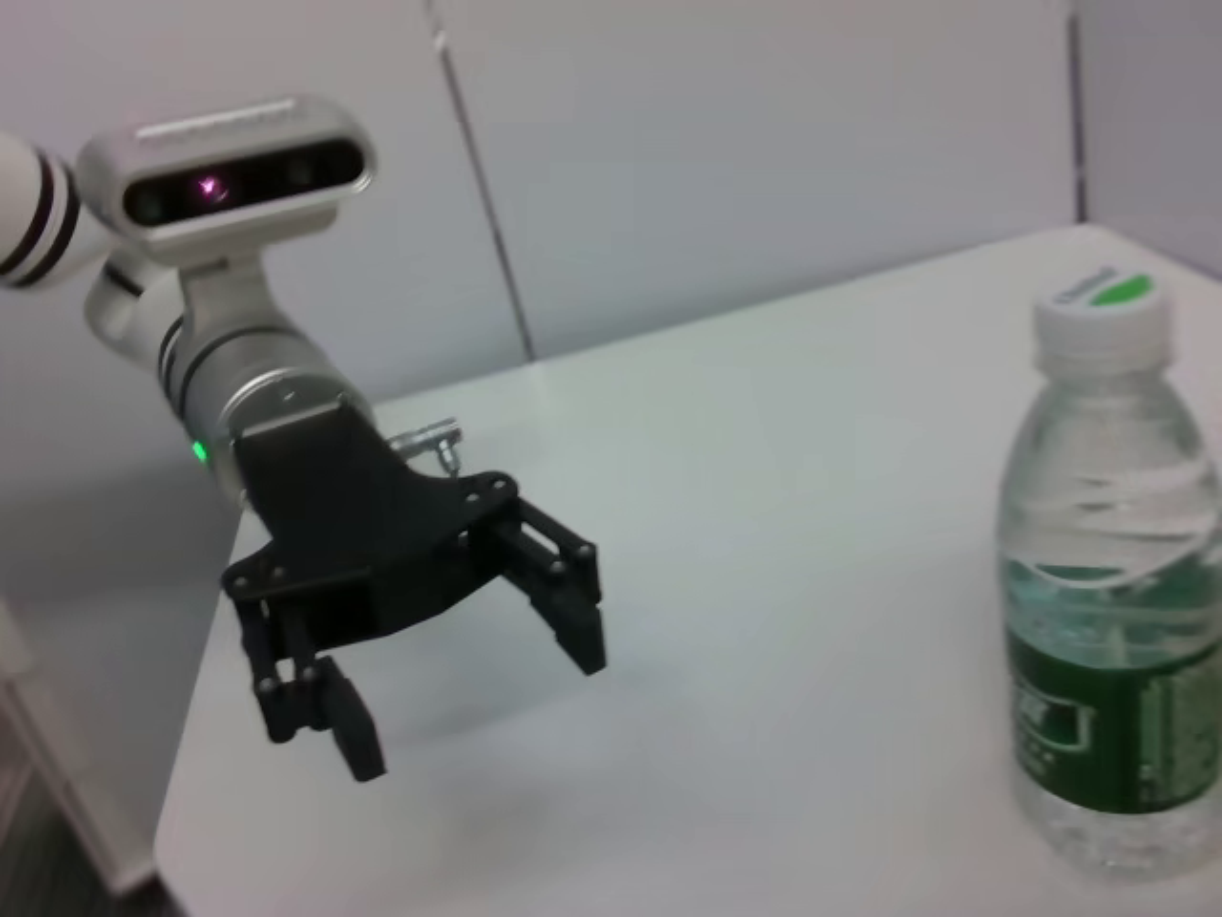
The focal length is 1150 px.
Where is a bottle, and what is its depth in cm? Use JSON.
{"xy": [1117, 650], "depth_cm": 30.4}
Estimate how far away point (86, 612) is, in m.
0.85
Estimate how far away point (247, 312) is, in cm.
39.8
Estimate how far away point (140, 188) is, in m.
0.35
